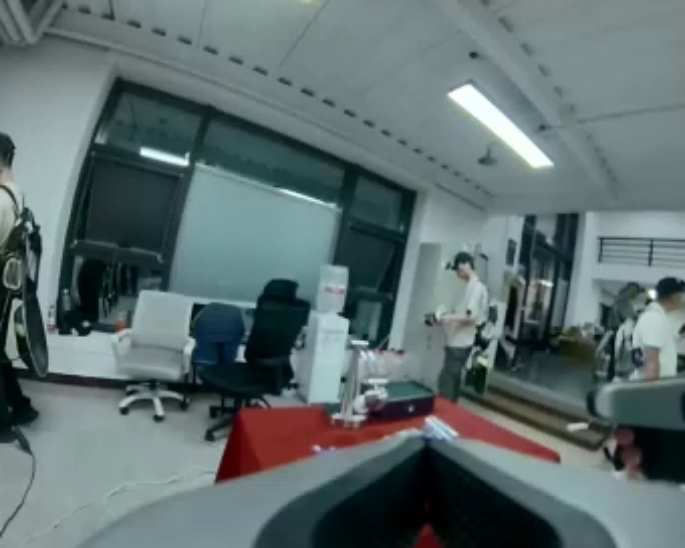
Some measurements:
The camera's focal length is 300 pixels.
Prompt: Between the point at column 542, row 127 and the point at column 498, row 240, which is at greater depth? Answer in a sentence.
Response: Comparing how far the point at column 542, row 127 and the point at column 498, row 240 are from the camera, the farther is the point at column 498, row 240.

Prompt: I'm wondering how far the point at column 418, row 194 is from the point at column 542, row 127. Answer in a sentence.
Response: As the crow flies, the point at column 542, row 127 to the point at column 418, row 194 is 1.97 meters.

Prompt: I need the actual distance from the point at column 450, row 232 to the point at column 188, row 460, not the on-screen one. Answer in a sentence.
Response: distance from the point at column 450, row 232 to the point at column 188, row 460 is roughly 3.84 meters

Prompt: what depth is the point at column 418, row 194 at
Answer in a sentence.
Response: The depth of the point at column 418, row 194 is 4.03 meters.

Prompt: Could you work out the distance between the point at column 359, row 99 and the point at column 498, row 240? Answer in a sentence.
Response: From the point at column 359, row 99 to the point at column 498, row 240 it is 3.11 meters.

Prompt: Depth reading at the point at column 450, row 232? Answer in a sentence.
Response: The point at column 450, row 232 lies at roughly 4.05 meters from the camera.

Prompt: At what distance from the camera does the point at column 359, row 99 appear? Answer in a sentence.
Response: The camera is separated from the point at column 359, row 99 by 2.77 meters.

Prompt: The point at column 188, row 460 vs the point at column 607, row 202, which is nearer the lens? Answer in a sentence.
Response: Out of the point at column 188, row 460 and the point at column 607, row 202, closest to the camera is the point at column 188, row 460.

